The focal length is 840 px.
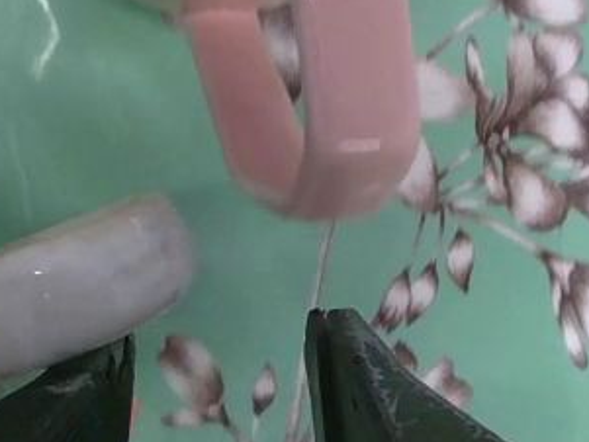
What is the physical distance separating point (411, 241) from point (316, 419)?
5.0 cm

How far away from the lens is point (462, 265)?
21.9 centimetres

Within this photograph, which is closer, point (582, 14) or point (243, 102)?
point (243, 102)

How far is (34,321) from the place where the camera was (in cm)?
11.5

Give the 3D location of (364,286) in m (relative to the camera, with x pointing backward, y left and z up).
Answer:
(-0.210, -0.017, -0.016)

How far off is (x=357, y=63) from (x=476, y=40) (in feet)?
0.42

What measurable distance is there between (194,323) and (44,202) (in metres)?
0.04

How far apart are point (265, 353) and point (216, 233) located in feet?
0.10

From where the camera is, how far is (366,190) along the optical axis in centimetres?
10.9

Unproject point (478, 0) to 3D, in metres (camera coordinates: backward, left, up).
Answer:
(-0.219, -0.048, 0.058)

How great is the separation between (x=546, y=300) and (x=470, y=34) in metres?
0.07

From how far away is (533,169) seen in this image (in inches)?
8.85

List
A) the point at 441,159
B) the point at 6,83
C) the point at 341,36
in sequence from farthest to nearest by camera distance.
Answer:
the point at 441,159, the point at 6,83, the point at 341,36

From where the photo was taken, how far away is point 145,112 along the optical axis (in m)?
0.19

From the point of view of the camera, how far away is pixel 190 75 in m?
0.20

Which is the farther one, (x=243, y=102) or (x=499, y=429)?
(x=499, y=429)

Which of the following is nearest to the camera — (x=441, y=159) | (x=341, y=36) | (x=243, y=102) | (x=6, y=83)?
(x=341, y=36)

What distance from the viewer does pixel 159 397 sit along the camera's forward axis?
0.20 meters

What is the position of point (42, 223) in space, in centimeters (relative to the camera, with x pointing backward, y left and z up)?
(-18.6, 5.6, -0.1)

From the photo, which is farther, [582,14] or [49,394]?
[582,14]

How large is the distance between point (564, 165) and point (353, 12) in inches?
5.67

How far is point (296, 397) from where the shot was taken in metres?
0.20

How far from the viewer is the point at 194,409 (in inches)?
7.78
